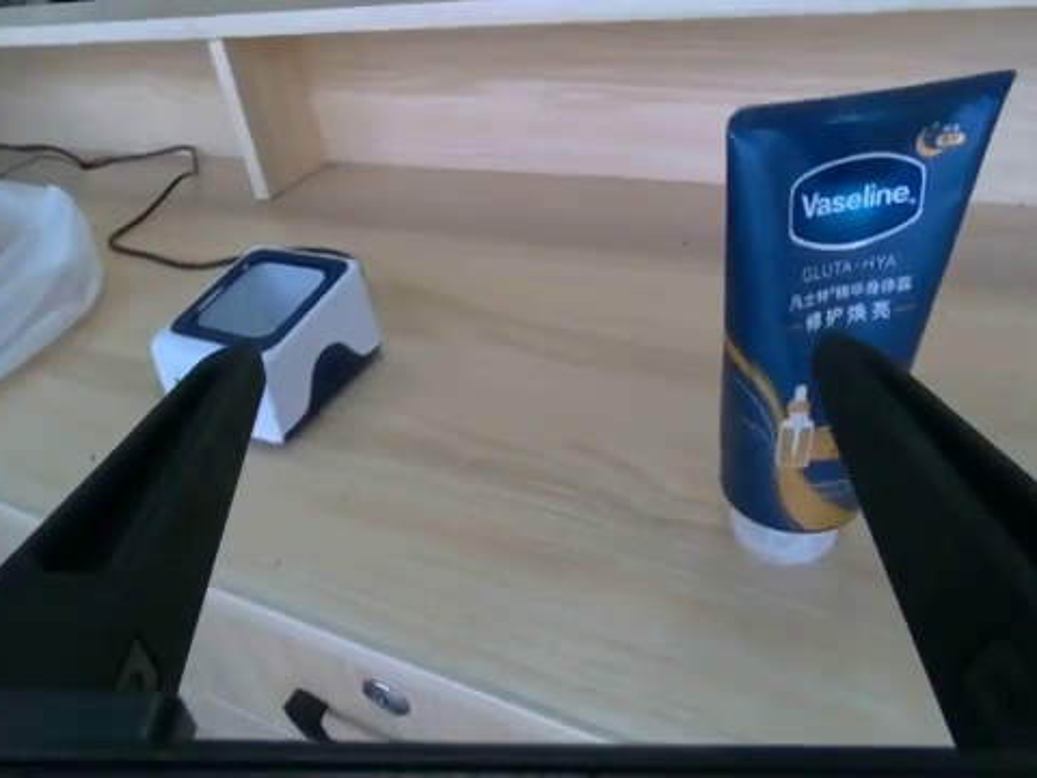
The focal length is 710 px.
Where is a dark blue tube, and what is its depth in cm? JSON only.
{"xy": [841, 307], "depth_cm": 24.8}
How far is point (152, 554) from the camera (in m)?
0.079
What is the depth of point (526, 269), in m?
0.578
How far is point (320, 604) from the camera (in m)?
0.337
